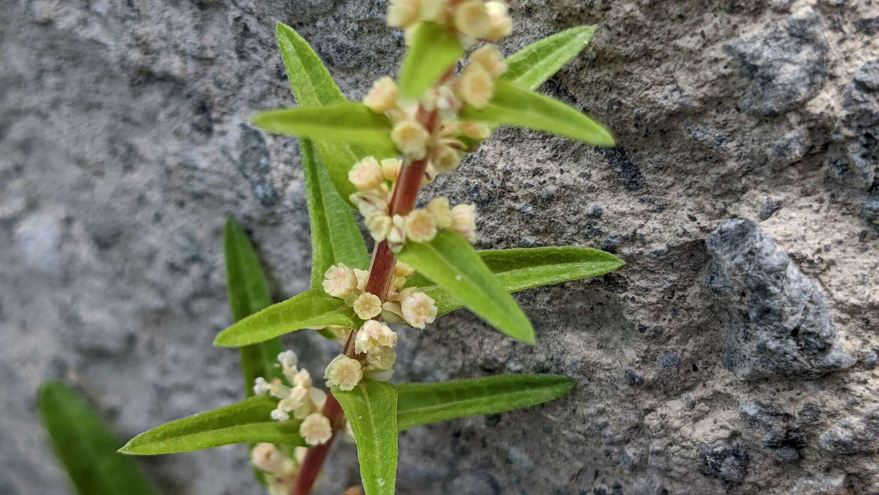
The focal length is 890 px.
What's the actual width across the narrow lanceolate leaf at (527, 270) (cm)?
0.4 centimeters
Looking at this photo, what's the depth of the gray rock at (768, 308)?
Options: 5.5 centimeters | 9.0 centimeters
9.0 centimeters
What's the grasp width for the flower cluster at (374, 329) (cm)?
1.0 centimeters
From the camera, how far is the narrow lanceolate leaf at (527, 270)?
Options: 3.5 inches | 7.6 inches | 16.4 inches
3.5 inches
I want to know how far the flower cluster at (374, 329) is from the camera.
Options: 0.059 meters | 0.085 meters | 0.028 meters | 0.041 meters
0.085 meters
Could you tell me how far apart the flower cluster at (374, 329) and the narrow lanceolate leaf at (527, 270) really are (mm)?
17 millimeters
